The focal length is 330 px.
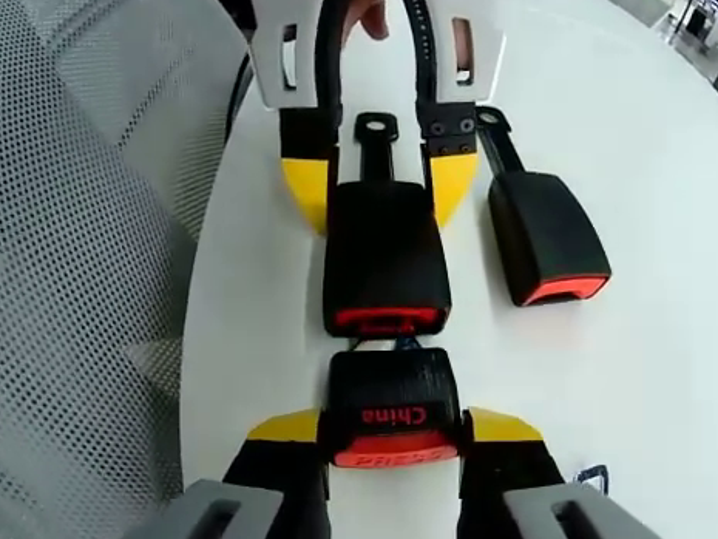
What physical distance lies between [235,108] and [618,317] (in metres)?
0.32

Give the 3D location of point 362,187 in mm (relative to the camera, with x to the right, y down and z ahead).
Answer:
(1, -40, 157)

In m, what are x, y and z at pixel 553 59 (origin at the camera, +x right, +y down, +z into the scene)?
(0.239, -0.270, 0.295)

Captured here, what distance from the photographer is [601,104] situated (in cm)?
25.8

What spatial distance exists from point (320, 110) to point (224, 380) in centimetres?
12.8

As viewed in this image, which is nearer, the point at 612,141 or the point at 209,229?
the point at 209,229

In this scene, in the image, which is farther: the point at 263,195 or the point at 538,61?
the point at 538,61

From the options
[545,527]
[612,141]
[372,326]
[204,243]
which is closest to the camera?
[545,527]

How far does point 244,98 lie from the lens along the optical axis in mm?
240

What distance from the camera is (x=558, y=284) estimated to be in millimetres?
132

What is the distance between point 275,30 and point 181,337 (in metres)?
0.16

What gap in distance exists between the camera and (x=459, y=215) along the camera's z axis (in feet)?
0.60

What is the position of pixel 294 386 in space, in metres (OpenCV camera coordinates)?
(-0.030, 0.053, 0.141)

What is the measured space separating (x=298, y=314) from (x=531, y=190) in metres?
0.14

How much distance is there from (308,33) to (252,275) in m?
0.12

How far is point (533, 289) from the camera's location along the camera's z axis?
0.14 m

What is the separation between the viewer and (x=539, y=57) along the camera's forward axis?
0.29 m

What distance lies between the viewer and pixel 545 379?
140 mm

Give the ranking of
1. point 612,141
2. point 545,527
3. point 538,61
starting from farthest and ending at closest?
point 538,61 > point 612,141 > point 545,527

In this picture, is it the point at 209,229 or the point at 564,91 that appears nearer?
the point at 209,229

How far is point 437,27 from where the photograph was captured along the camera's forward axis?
0.09 metres

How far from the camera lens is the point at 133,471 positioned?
0.341ft

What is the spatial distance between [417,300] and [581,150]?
0.22m
